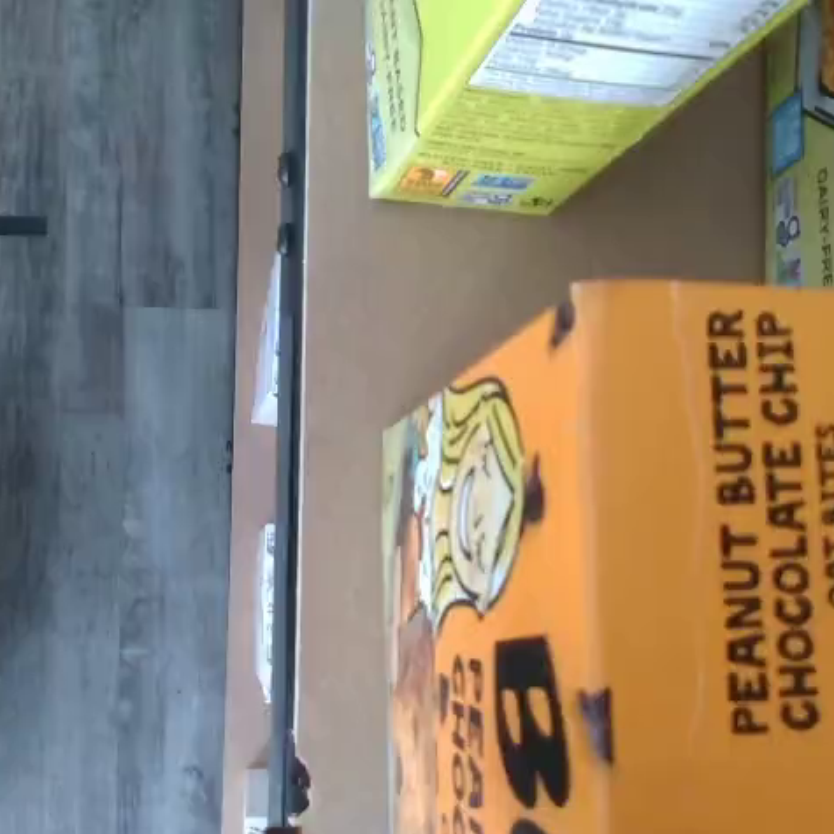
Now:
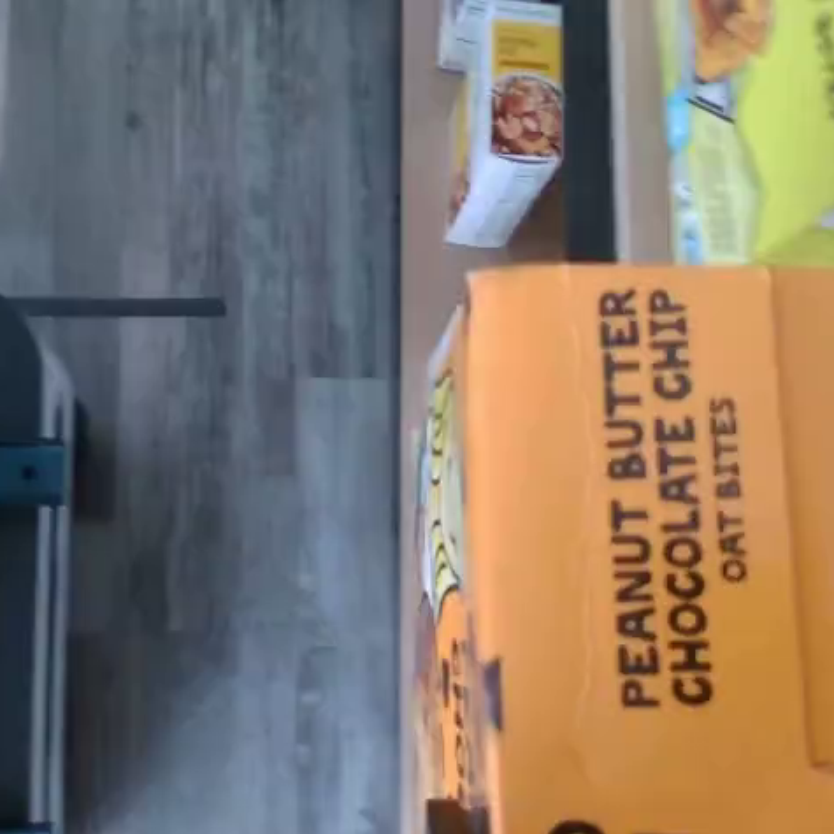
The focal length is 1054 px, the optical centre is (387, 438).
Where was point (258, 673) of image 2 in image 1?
[77, 625]
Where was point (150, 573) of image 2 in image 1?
out of view
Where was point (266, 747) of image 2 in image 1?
[84, 703]
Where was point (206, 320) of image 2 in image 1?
[23, 239]
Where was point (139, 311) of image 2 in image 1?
out of view
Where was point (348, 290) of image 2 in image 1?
[185, 211]
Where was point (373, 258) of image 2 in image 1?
[213, 177]
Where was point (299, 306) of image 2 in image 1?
[130, 227]
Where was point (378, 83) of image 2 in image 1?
out of view
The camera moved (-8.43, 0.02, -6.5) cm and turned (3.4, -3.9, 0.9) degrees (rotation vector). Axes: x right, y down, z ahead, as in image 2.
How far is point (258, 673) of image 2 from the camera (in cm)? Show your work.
Same point in image 1: (77, 625)
Lens distortion: small
Corrected for the turn = (77, 625) rotated by (-3.4, 3.9, -0.9) degrees = (154, 691)
Shift in x = 154 - 258 = -104 px
Pixels from centre = 154 - 387 = -233 px
Depth = (focal length * move right - pixels from centre * move ahead) / shift = (1054 * (-8.43) - (-233) * (-6.5)) / (-104) = (-8885.22 - 1514.5) / (-104) = -10399.72 / (-104) = 100.0 cm
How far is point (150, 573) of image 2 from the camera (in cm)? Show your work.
Same point in image 1: out of view, so can't triangulate
Depth ≈ 101.3 cm
